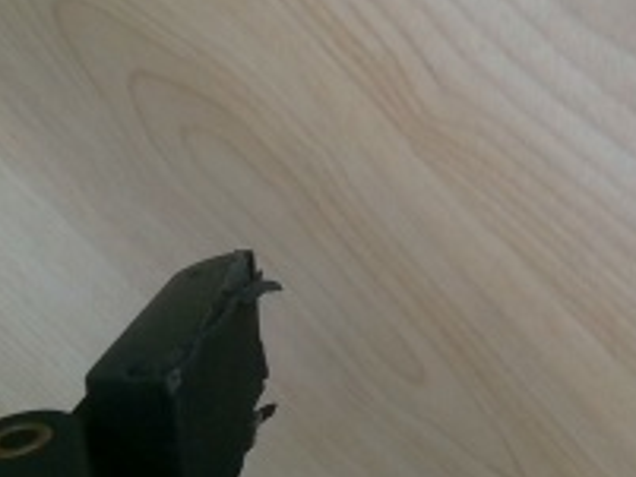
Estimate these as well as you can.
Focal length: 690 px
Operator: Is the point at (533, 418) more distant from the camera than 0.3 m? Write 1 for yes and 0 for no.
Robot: 0
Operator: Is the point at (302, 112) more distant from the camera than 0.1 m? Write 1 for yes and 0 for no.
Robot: 1
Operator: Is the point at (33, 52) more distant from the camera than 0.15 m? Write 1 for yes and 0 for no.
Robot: 1
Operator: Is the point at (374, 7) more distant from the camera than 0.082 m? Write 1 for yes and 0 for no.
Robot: 1
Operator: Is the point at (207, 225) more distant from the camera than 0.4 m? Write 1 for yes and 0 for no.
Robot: 0
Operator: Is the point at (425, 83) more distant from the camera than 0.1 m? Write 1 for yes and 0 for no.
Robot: 1
